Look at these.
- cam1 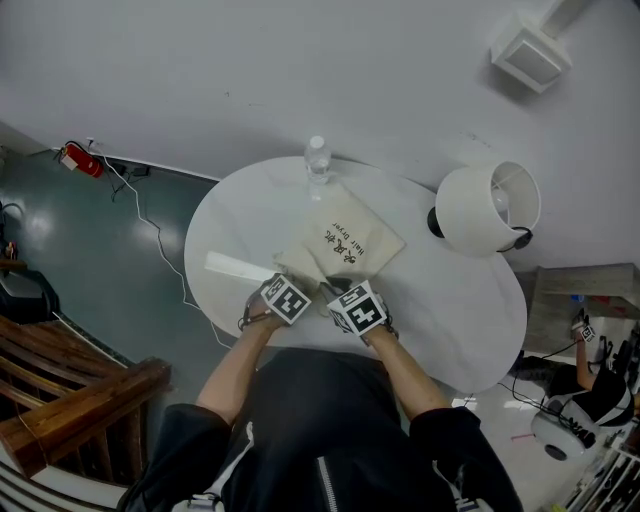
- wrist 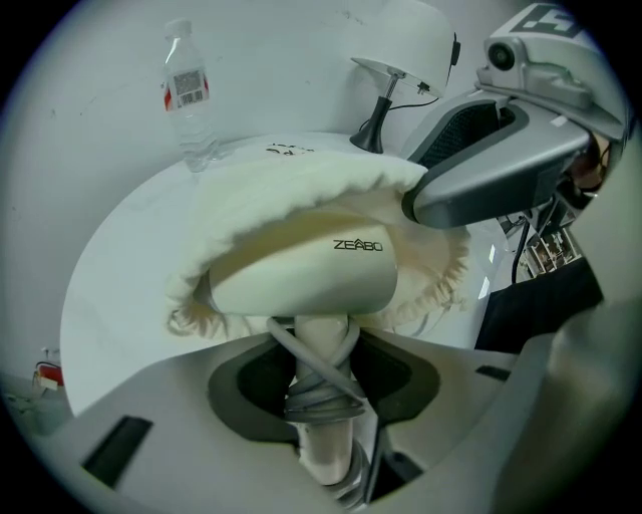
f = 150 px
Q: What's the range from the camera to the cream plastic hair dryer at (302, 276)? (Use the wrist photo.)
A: approx. 7.8 centimetres
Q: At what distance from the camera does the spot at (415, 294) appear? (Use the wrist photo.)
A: approx. 12.1 centimetres
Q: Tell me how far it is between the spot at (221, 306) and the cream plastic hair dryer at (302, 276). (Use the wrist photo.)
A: approx. 5.3 centimetres
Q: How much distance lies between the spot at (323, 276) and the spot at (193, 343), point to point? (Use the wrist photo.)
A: approx. 12.6 centimetres
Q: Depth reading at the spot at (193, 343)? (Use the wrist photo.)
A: approx. 9.3 centimetres
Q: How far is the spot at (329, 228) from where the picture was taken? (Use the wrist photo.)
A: approx. 8.0 centimetres
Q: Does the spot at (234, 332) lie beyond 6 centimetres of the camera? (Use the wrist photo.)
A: yes
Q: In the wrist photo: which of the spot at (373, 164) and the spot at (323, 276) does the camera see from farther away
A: the spot at (323, 276)
